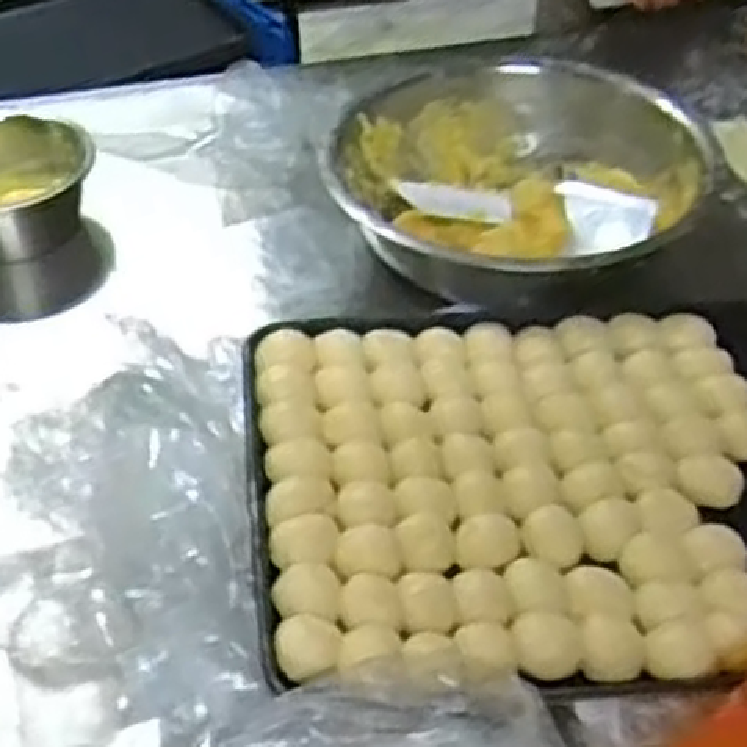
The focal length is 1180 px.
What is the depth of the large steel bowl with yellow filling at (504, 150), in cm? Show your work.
Edges: (321, 177), (715, 177)
Real size ≈ 39.9 cm
Size in the image = 715 - 321 = 394 px
Distance = focal length × real size / size in the image = 1180 × 39.9 / 394 = 119.5 cm
